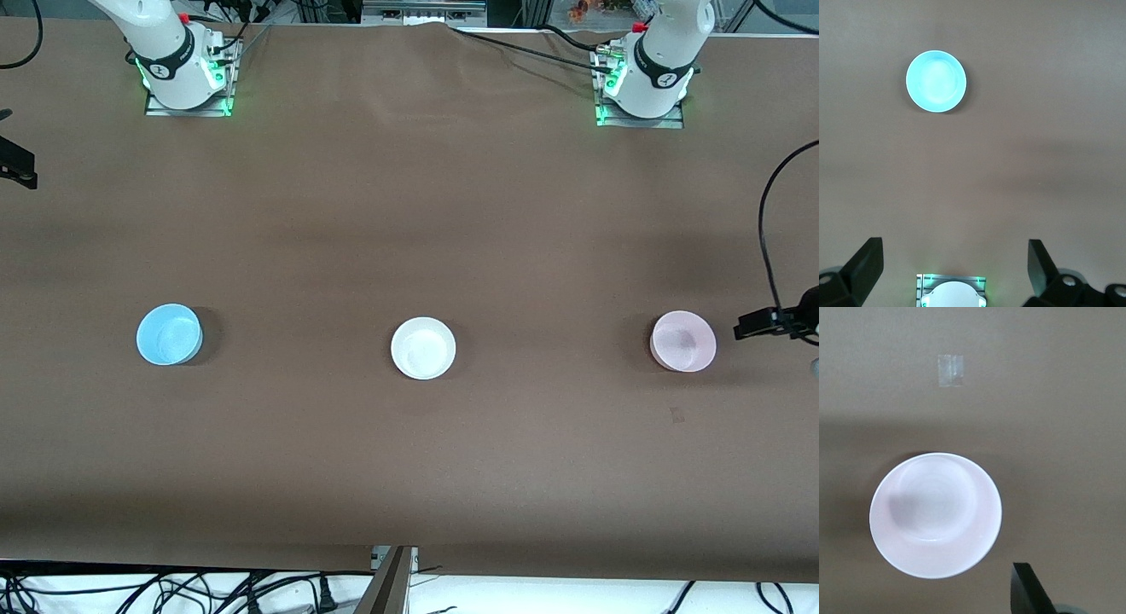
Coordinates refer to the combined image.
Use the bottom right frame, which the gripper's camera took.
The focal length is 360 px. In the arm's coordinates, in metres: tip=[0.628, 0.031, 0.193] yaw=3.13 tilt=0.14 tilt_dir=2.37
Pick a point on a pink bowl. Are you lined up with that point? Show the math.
Pink bowl: pixel (936, 516)
Where the gripper would land: (900, 464)
Error right in the picture: about 0.035 m
Error up in the picture: about -0.059 m
Picture right, in the arm's axes = (cos(yaw), sin(yaw)) = (cos(3.13), sin(3.13)) = (-1.000, 0.012)
Picture up, in the arm's axes = (-sin(yaw), cos(yaw)) = (-0.012, -1.000)
Move = error right * picture right + error up * picture up = 0.035 * (-1.000, 0.012) + (-0.059) * (-0.012, -1.000) = (-0.034, 0.059) m
Target = tip + move = (0.628, 0.031) + (-0.034, 0.059) = (0.594, 0.090) m
Distance to move = sqrt((-0.034)^2 + 0.059^2) = 0.068 m
Lined up (within 0.02 m)? 0.068 >= 0.02, so no
